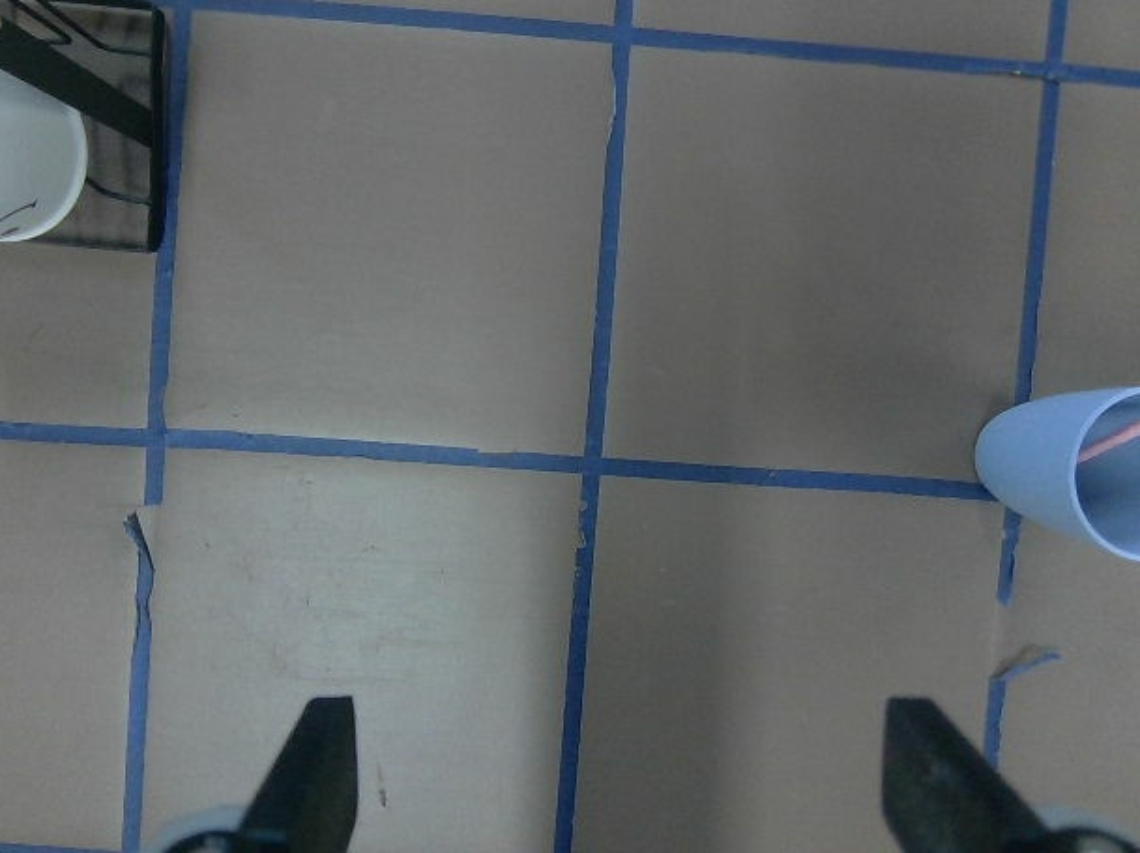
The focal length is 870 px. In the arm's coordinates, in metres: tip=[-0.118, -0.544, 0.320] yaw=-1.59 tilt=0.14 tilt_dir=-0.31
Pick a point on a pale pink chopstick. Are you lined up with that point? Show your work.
Pale pink chopstick: at (1099, 449)
Going straight down, the gripper lands at: (550, 521)
Offset right in the image ≈ 0.267 m
Offset up in the image ≈ 0.036 m
Image right, in the arm's axes = (cos(yaw), sin(yaw)) = (cos(-1.59), sin(-1.59)) = (-0.019, -1.000)
Image up, in the arm's axes = (-sin(yaw), cos(yaw)) = (1.000, -0.019)
Move = offset right × image right + offset up × image up = 0.267 × (-0.019, -1.000) + 0.036 × (1.000, -0.019) = (0.031, -0.268) m
New position = tip + move = (-0.118, -0.544) + (0.031, -0.268) = (-0.087, -0.812) m
Distance to move = √(0.031² + (-0.268)²) = 0.270 m
Lined up (within 0.02 m)? 0.270 ≥ 0.02, so no
